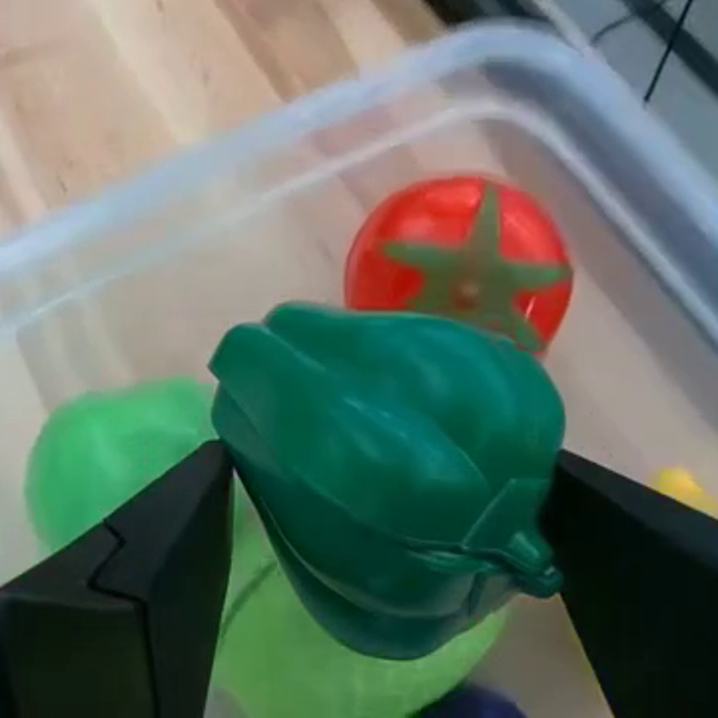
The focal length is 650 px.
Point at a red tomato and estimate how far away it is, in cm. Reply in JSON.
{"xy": [455, 256], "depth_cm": 14.6}
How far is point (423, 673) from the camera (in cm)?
12.6
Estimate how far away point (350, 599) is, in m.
0.089
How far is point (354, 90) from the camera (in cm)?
14.1
